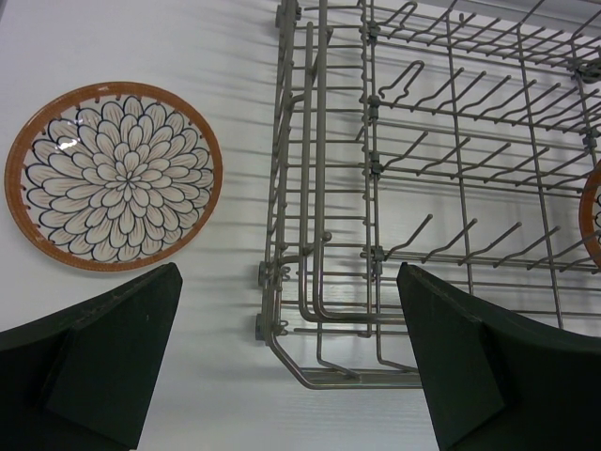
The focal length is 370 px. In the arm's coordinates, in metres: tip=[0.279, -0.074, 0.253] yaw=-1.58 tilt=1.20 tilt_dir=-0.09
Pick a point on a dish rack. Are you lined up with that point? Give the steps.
Dish rack: at (435, 132)
Spot straight below the gripper: (249, 320)
Offset right in the picture ≈ 0.224 m
Offset up in the picture ≈ 0.232 m
Picture right, in the arm's axes = (cos(yaw), sin(yaw)) = (cos(-1.58), sin(-1.58)) = (-0.009, -1.000)
Picture up, in the arm's axes = (-sin(yaw), cos(yaw)) = (1.000, -0.009)
Move = offset right × picture right + offset up × picture up = 0.224 × (-0.009, -1.000) + 0.232 × (1.000, -0.009) = (0.230, -0.226) m
Goal = tip + move = (0.279, -0.074) + (0.230, -0.226) = (0.509, -0.300) m
Length of the move = √(0.230² + (-0.226)²) = 0.322 m
Lined up (within 0.02 m)? 0.322 ≥ 0.02, so no
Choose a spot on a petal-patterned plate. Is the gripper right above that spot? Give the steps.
Petal-patterned plate: at (114, 176)
Spot straight below the gripper: (249, 320)
Offset right in the picture ≈ -0.150 m
Offset up in the picture ≈ 0.148 m
Picture right, in the arm's axes = (cos(yaw), sin(yaw)) = (cos(-1.58), sin(-1.58)) = (-0.009, -1.000)
Picture up, in the arm's axes = (-sin(yaw), cos(yaw)) = (1.000, -0.009)
Move = offset right × picture right + offset up × picture up = -0.150 × (-0.009, -1.000) + 0.148 × (1.000, -0.009) = (0.149, 0.149) m
Goal = tip + move = (0.279, -0.074) + (0.149, 0.149) = (0.428, 0.075) m
Length of the move = √(0.149² + 0.149²) = 0.211 m
Lined up (within 0.02 m)? 0.211 ≥ 0.02, so no
